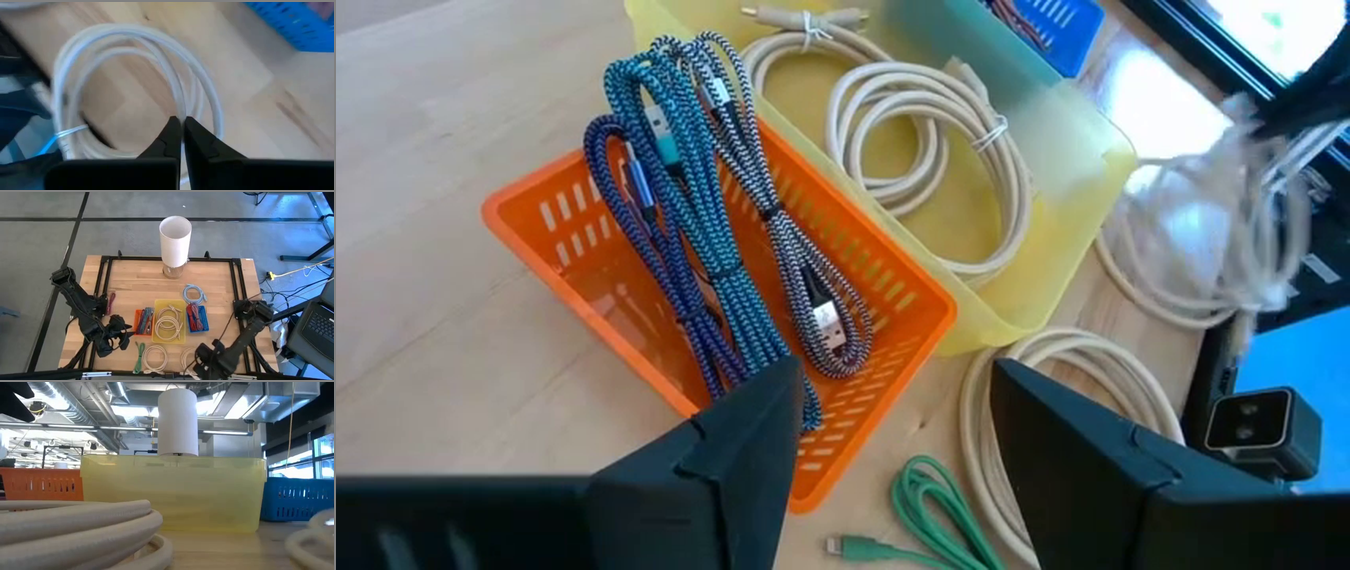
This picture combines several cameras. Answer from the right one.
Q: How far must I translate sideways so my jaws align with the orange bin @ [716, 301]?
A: 7 centimeters to the left
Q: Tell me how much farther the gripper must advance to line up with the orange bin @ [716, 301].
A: About 11 centimeters
